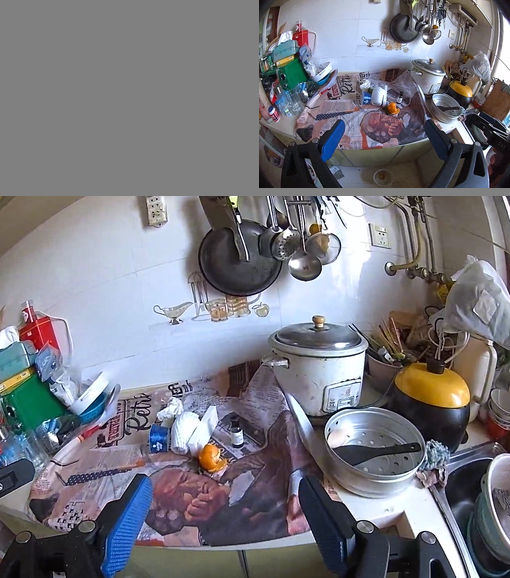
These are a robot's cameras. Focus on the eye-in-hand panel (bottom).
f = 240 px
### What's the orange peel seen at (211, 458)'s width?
In reality, the orange peel seen at (211, 458) is 52 mm wide.

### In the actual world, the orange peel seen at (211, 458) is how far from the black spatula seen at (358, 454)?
The estimated distance from the black spatula seen at (358, 454) to the orange peel seen at (211, 458) is 305 mm.

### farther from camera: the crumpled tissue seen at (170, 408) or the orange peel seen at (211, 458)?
Of the crumpled tissue seen at (170, 408) and the orange peel seen at (211, 458), the more remote from the camera is the crumpled tissue.

